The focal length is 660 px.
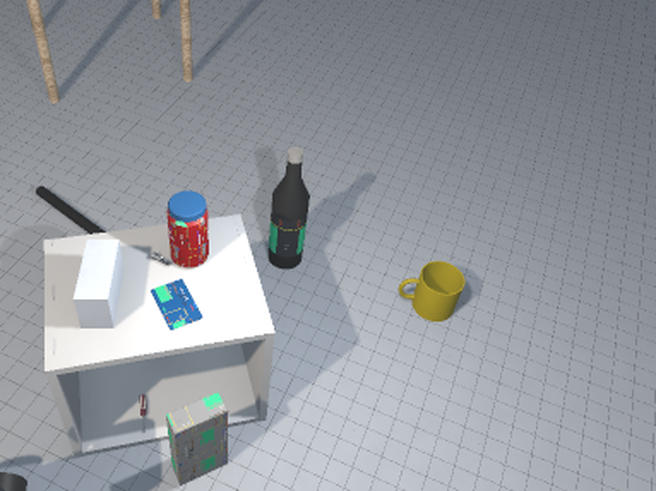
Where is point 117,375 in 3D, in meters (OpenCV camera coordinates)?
(-0.391, 0.241, 1.201)

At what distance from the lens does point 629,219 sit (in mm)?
1680

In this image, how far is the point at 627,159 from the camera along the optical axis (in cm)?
184.7

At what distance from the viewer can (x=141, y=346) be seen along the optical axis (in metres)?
0.95

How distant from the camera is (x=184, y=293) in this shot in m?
1.02

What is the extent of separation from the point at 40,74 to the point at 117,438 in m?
1.19

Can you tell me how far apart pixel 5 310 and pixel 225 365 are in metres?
0.46

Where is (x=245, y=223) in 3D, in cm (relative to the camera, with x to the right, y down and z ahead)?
(-19.4, -5.2, 152.2)

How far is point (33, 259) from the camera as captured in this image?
137.6 centimetres

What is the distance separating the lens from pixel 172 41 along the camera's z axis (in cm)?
201.8

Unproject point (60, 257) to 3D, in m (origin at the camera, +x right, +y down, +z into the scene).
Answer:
(-0.436, 0.020, 1.043)

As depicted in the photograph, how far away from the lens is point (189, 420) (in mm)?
978

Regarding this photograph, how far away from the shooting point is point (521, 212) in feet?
5.42

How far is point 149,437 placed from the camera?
113.1 cm
